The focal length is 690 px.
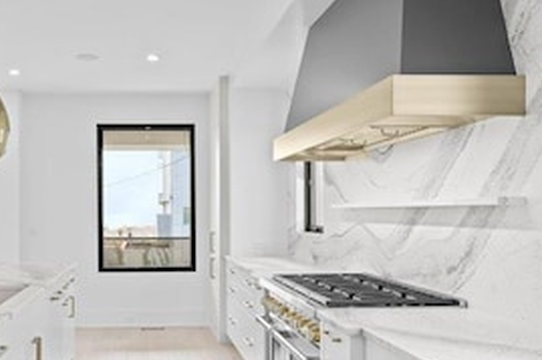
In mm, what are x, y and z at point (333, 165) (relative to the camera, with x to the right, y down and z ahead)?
(445, -97, 5221)

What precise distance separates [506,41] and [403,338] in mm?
1313

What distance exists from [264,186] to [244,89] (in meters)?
0.97

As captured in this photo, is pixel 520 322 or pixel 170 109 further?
pixel 170 109

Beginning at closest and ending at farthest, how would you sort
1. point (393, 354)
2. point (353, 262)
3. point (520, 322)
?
point (393, 354)
point (520, 322)
point (353, 262)

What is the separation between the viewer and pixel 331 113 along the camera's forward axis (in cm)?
340

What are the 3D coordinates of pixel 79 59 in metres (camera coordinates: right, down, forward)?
(-1.72, -1.08, 6.03)

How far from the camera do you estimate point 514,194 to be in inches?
106

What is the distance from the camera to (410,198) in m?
3.73

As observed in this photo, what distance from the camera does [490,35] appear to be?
9.37 feet

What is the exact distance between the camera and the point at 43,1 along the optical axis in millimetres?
4390

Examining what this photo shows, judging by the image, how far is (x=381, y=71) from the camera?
3003 millimetres

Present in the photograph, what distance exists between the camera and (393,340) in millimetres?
2175

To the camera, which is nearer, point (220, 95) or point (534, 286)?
point (534, 286)

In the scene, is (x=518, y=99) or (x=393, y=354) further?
(x=518, y=99)

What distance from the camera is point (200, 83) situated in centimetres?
729

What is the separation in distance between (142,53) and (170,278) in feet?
9.46

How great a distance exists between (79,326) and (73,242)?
96cm

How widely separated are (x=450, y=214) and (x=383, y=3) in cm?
99

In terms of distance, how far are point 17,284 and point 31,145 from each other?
4.13 metres

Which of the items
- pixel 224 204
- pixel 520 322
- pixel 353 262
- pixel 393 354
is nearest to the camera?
pixel 393 354

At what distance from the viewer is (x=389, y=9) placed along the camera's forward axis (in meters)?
3.02

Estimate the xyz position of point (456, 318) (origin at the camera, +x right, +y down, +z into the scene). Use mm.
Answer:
(676, 521, 2631)
